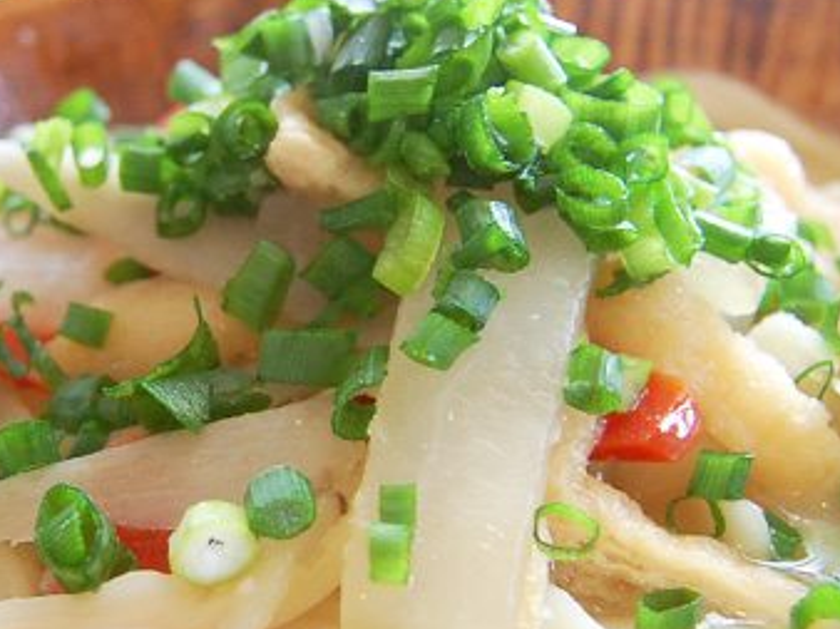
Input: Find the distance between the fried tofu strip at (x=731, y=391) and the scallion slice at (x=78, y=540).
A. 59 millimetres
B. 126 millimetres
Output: A
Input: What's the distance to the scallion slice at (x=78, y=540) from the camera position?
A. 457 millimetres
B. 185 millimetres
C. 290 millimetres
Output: B
